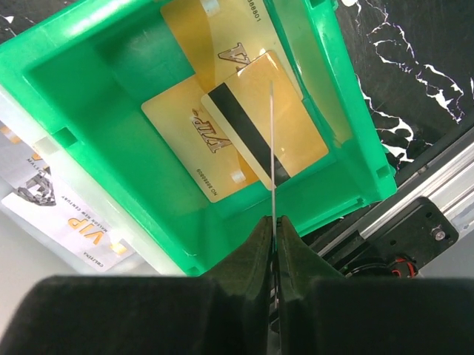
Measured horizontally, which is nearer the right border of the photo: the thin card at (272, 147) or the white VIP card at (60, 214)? the thin card
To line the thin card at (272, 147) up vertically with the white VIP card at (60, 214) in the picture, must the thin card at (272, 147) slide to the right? no
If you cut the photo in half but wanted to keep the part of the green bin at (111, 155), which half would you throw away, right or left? right
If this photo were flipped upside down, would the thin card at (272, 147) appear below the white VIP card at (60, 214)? yes
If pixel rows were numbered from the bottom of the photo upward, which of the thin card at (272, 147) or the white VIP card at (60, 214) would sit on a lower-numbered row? the white VIP card
